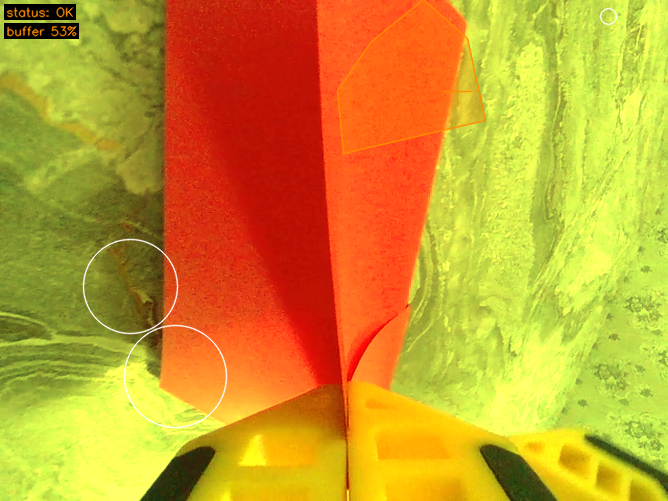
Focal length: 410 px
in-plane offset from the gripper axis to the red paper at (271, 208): 17 mm left; 39 mm up
